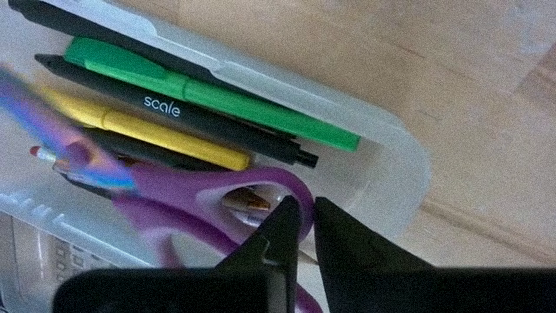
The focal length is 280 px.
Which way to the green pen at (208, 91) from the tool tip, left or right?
left
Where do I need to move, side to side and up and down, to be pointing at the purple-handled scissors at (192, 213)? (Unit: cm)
4.9 to the left; 1.0 down
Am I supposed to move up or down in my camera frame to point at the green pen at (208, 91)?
up
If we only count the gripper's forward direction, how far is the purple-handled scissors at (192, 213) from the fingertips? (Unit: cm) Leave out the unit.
1.2
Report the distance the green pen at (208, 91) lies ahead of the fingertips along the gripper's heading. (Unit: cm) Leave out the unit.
2.7
